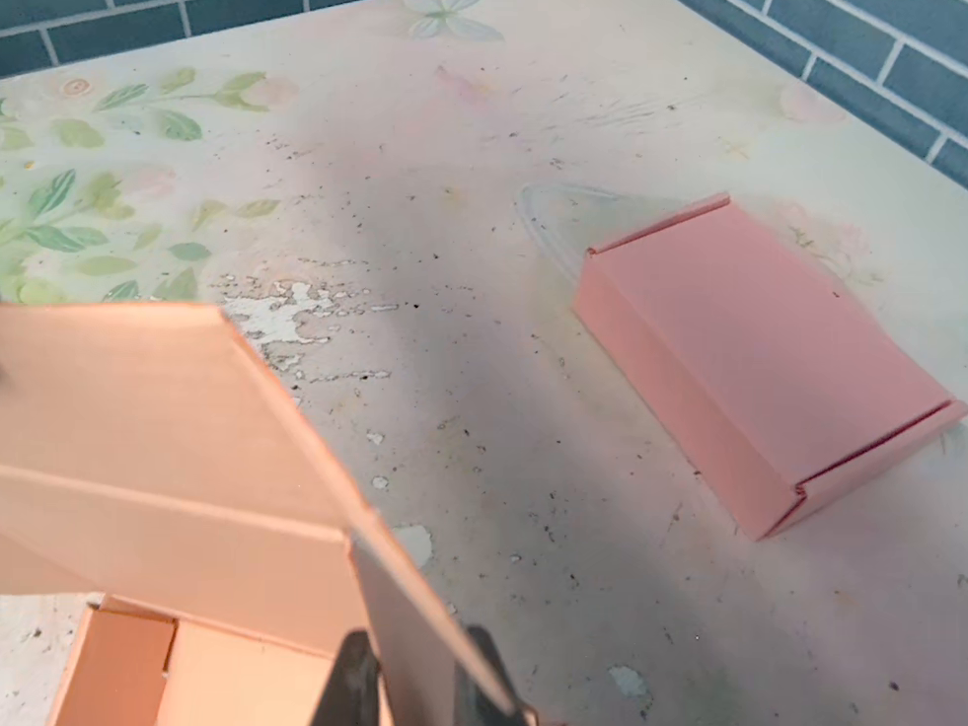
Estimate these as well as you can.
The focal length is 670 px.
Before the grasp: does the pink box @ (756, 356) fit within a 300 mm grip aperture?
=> Yes
